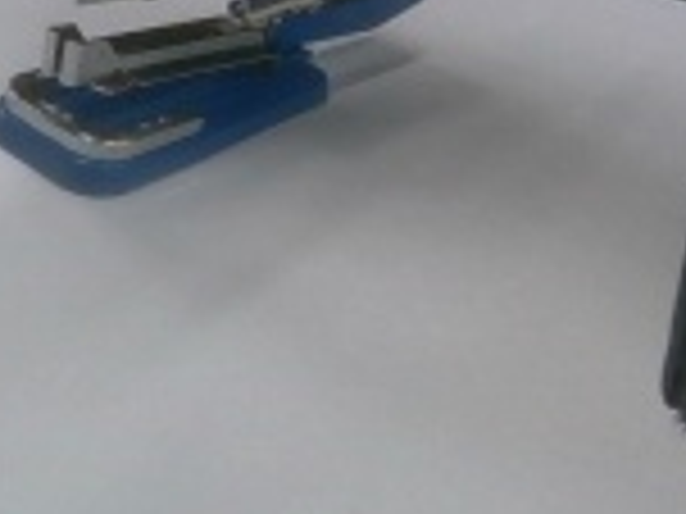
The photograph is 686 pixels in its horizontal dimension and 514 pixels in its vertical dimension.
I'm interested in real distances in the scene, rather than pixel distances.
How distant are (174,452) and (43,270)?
0.066 meters

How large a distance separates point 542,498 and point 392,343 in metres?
0.052

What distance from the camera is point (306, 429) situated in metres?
0.227

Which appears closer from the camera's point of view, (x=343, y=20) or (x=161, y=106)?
(x=161, y=106)

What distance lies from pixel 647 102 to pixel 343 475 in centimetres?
30.6

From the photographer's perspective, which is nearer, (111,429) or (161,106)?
(111,429)

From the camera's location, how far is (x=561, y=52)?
0.500m

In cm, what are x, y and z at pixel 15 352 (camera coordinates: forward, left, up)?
(21.8, 7.4, -2.2)

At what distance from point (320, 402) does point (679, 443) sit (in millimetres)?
89

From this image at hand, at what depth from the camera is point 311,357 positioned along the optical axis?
24.9 cm

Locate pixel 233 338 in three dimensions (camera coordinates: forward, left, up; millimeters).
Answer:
(247, 28, -20)

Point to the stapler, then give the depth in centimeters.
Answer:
(202, 70), 32.2 centimeters

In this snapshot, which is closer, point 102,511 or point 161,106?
point 102,511

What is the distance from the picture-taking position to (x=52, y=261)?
250mm

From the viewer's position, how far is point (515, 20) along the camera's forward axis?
1.727 feet

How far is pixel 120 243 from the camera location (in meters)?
0.266

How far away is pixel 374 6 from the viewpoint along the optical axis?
40.3 centimetres

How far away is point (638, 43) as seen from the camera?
54.6cm
